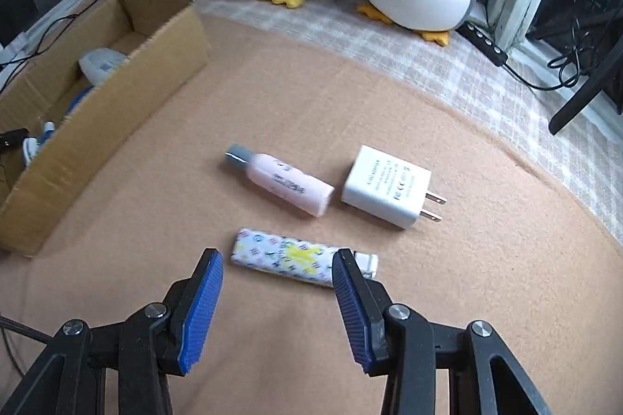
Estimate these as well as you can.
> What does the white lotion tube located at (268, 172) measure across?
19 millimetres
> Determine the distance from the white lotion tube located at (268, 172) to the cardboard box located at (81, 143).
142 millimetres
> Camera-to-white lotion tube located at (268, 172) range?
174 millimetres
